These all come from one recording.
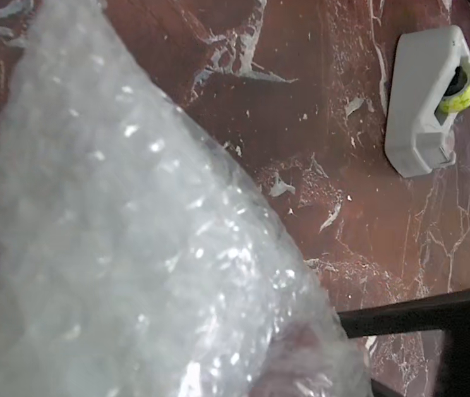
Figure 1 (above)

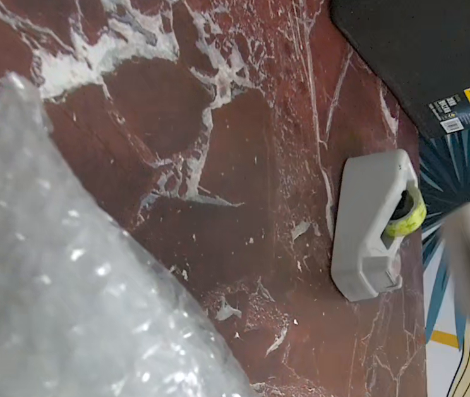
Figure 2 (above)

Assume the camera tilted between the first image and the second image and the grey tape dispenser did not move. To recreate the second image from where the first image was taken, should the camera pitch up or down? Up.
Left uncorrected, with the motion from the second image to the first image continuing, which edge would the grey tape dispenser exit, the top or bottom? Top.
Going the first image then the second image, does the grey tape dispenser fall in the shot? Yes.
